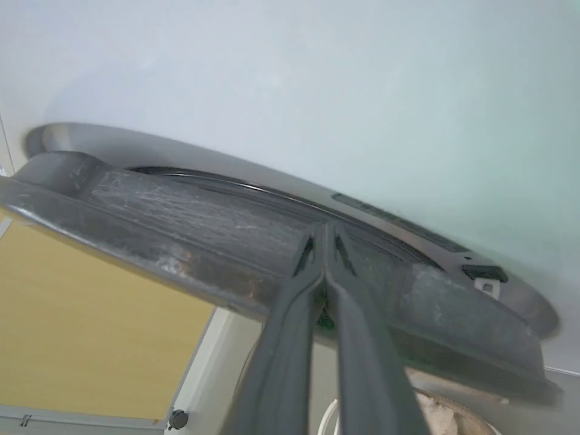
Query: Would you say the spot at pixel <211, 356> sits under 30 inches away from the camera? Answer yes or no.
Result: No
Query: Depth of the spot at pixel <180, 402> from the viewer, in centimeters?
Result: About 117.8 centimeters
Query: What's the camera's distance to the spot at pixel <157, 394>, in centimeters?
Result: About 108.2 centimeters
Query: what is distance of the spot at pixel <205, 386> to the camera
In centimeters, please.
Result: About 115.1 centimeters
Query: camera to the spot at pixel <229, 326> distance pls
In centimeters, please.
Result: About 122.5 centimeters
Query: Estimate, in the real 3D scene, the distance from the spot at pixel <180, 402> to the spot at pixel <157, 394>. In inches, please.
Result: About 5.5 inches
